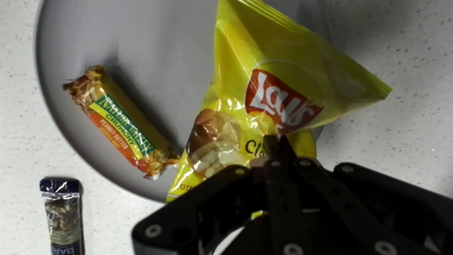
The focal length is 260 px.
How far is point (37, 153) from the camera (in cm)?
28.9
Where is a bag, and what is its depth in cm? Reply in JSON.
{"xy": [230, 81], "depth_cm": 16.1}
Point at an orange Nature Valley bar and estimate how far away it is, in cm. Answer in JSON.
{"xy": [120, 123], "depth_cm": 23.6}
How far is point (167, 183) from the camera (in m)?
0.290
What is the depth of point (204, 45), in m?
0.228
